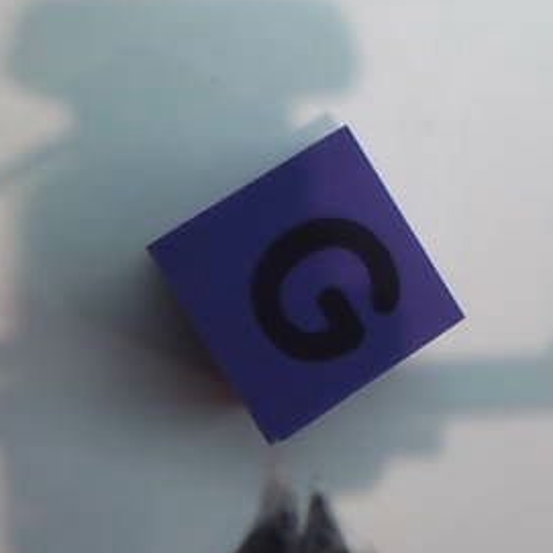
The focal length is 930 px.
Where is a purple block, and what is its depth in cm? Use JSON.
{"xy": [303, 276], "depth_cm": 20.0}
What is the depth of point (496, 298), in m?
0.259
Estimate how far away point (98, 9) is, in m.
0.244
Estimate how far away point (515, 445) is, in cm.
25.8
